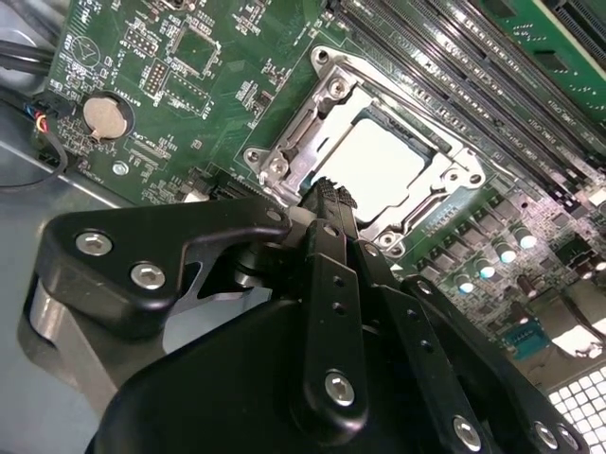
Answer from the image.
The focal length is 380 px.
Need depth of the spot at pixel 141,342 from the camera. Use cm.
7.0cm
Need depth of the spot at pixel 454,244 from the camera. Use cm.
19.7cm
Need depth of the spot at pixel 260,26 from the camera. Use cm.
15.2cm
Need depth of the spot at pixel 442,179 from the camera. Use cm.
17.9cm
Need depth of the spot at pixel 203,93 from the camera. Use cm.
16.9cm
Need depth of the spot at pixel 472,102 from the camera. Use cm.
16.3cm
